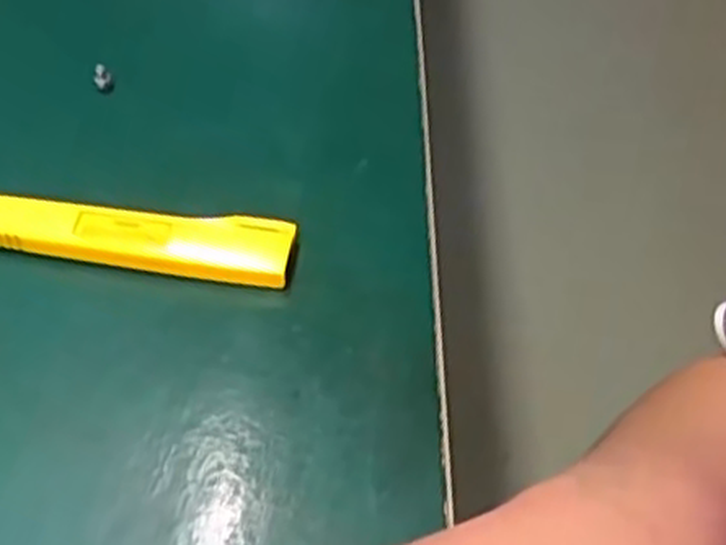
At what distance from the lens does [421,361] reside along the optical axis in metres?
0.29

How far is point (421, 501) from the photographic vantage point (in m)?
0.26

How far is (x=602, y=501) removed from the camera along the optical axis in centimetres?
23.1

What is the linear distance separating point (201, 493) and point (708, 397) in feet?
0.59

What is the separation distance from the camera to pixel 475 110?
140.9 centimetres

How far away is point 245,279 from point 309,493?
0.07 metres

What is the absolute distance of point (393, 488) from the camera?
0.26m

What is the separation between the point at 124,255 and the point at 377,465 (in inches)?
4.08

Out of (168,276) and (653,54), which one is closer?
(168,276)

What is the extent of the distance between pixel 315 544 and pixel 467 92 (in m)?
1.19

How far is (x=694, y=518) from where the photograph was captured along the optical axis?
0.766 feet

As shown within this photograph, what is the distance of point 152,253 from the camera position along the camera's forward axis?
297mm

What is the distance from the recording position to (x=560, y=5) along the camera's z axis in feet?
4.18

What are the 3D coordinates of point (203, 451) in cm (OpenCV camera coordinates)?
(-4.4, 5.0, 26.7)

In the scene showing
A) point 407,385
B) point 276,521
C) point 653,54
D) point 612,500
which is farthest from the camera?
point 653,54

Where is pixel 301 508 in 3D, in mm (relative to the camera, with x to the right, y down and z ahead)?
(-17, 63, 257)

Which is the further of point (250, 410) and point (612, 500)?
point (250, 410)

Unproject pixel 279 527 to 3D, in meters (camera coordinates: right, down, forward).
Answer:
(-0.022, 0.067, 0.254)

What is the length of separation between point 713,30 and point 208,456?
1.20 meters

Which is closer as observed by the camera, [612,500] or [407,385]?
[612,500]

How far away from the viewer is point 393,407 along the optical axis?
0.907 feet

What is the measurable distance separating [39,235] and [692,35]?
1.15 meters

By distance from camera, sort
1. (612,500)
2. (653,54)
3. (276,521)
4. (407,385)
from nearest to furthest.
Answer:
1. (612,500)
2. (276,521)
3. (407,385)
4. (653,54)
